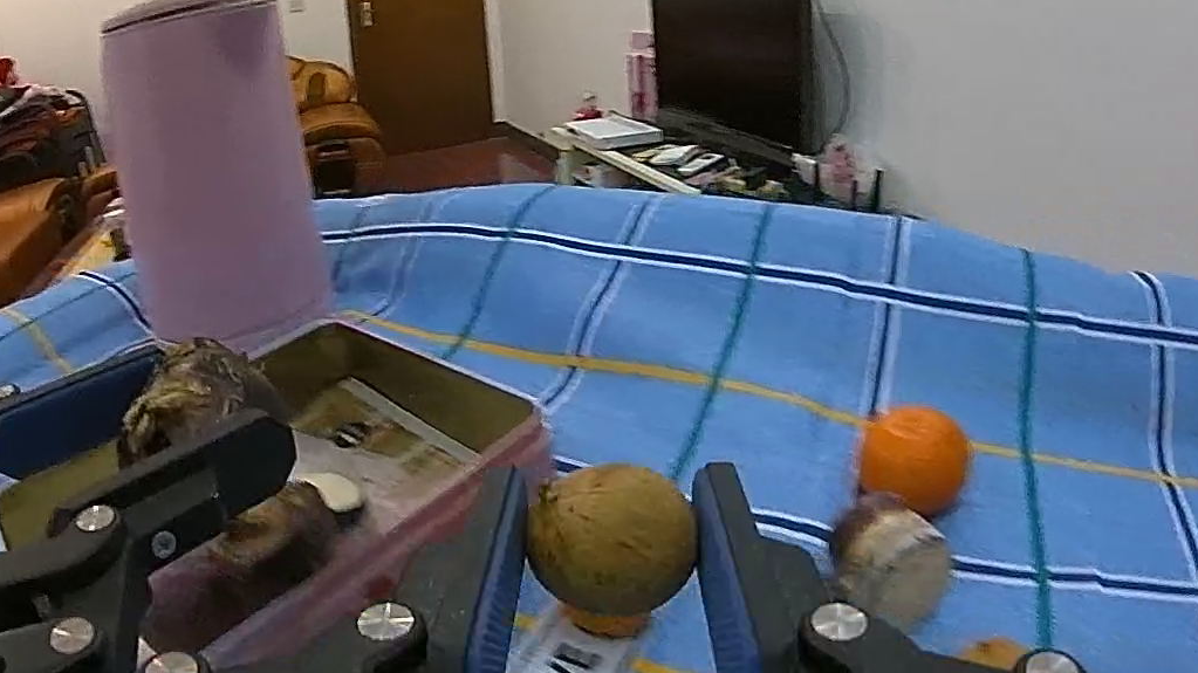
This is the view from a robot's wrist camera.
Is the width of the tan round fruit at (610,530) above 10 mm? Yes.
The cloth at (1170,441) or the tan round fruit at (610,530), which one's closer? tan round fruit
